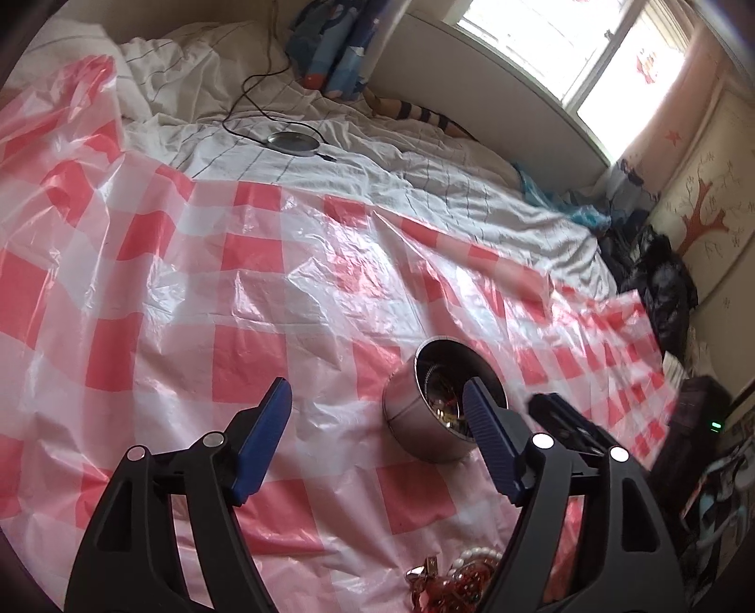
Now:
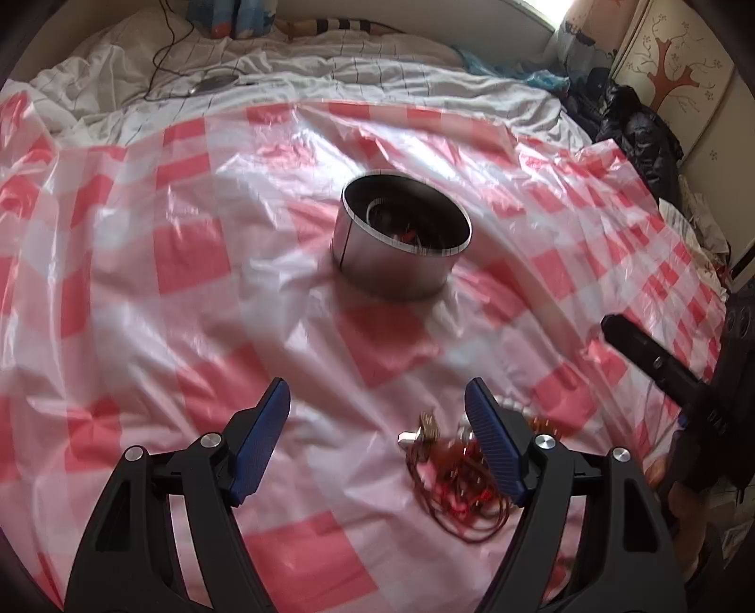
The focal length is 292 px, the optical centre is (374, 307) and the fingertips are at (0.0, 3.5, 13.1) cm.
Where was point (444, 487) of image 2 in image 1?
[431, 610]
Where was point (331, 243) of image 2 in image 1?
[384, 393]
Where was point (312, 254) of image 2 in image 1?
[367, 403]
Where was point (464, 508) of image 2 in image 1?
out of view
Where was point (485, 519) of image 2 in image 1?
out of view
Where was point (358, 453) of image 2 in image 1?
[375, 582]
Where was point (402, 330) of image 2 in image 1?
[429, 488]
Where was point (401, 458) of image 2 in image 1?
[406, 588]
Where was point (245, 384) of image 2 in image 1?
[289, 511]
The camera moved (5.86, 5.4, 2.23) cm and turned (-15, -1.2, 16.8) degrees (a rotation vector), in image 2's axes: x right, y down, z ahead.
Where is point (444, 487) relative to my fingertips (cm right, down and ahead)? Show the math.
Same point in image 1: (431, 610)
Lens distortion: too large to triangulate
Depth by eye ~ 14.1 cm
Right of the camera ~ 4.0 cm
Down from the camera ~ 10.4 cm
From the fingertips = (right, down, depth) - fingertips = (4.0, 10.4, 14.1) - (0.0, 3.5, 13.1) = (4.0, 6.9, 1.0) cm
If I closed now, would that point be between the fingertips? no
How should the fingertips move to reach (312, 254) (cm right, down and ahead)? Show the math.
Same point in image 1: (367, 403)
Lens distortion: small
Corrected for the turn = (367, 403) rotated by (15, 1.2, -16.8) degrees = (389, 322)
Parallax in x = 389 - 312 = 77 px
Pixels from centre = 389 - 374 = 15 px
Depth = (focal length * move right - pixels from centre * move ahead) / parallax = (292 * 5.86 - 15 * 2.23) / 77 = (1711.12 - 33.45) / 77 = 1677.67 / 77 = 21.8 cm
Right of the camera ~ -4.8 cm
Down from the camera ~ -4.1 cm
From the fingertips = (right, down, depth) - fingertips = (-4.8, -4.1, 21.8) - (0.0, 3.5, 13.1) = (-4.8, -7.6, 8.7) cm
If I closed now, would that point be between the fingertips? no
